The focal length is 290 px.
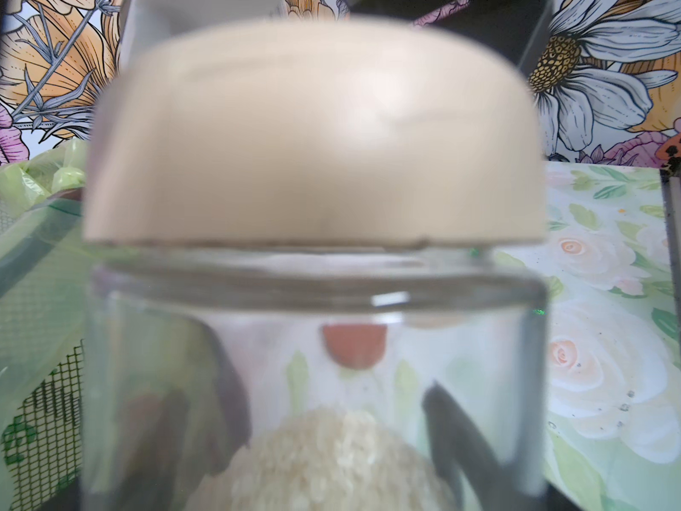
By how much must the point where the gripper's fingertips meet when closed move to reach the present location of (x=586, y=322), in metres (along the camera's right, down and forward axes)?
(0.263, 0.017, 0.232)

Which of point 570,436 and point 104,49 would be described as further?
point 104,49

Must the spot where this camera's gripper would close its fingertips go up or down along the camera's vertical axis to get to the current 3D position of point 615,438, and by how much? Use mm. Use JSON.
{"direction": "down", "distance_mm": 90}

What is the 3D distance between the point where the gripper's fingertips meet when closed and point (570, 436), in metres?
0.28

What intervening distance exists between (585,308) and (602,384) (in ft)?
0.26

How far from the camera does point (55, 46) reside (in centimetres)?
35.8

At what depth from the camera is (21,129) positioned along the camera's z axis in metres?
0.35

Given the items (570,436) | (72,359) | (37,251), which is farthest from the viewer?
(570,436)

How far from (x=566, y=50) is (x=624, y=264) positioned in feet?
1.06

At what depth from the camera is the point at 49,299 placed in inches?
4.53

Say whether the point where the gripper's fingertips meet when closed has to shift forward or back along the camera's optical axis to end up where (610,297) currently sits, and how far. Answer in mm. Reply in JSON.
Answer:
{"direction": "forward", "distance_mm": 248}

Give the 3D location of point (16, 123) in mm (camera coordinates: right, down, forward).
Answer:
(-444, -169, 343)

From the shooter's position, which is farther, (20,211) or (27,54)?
(27,54)

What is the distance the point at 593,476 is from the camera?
9.67 inches

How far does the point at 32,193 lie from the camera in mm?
198

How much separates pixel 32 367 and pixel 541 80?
0.69 metres

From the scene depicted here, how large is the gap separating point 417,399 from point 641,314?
382mm

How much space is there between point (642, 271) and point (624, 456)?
0.21 metres

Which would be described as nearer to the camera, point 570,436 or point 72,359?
point 72,359

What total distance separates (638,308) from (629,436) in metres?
0.13

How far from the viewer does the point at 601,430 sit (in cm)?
26.5

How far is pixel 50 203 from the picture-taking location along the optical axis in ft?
0.39

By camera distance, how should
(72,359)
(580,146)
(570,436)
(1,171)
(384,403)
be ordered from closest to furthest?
(384,403), (72,359), (1,171), (570,436), (580,146)

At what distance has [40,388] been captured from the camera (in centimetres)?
11.6

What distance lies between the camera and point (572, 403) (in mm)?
281

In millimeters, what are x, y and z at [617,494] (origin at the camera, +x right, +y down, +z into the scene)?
(202, 164, 238)

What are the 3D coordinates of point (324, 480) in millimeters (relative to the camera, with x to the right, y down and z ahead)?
(-4, 45, 63)
